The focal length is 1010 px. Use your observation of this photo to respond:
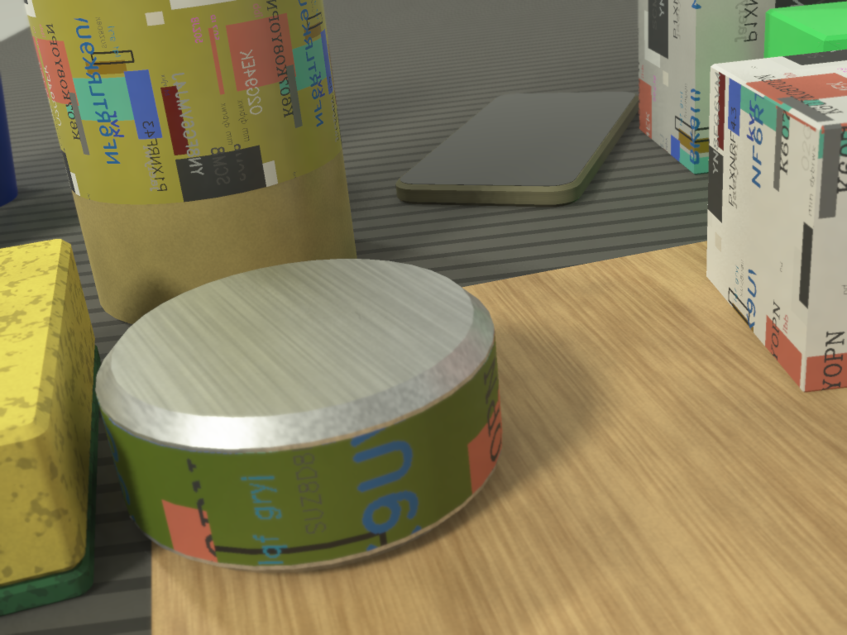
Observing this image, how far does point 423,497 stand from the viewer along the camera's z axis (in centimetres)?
19.5

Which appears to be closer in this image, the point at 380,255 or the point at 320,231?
the point at 320,231

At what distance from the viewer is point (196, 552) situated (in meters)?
0.20

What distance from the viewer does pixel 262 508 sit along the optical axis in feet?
0.61

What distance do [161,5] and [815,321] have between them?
18.4 cm

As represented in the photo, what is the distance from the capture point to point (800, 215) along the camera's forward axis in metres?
0.23

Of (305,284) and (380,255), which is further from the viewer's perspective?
(380,255)

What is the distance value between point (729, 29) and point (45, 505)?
29.8cm

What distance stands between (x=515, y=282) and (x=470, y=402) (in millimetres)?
122

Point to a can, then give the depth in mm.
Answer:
[303,413], 182 mm

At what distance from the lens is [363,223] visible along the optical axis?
384 mm

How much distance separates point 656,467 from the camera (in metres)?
0.22

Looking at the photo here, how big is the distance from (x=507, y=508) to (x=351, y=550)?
3.6cm

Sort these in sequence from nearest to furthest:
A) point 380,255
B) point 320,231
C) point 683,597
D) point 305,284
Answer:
point 683,597 < point 305,284 < point 320,231 < point 380,255

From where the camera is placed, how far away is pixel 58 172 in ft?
1.64

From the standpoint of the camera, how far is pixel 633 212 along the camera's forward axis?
366 millimetres

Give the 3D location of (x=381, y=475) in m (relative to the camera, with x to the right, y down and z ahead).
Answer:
(-0.008, 0.029, 0.188)

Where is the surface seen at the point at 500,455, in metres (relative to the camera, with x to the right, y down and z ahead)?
(0.017, 0.031, 0.228)
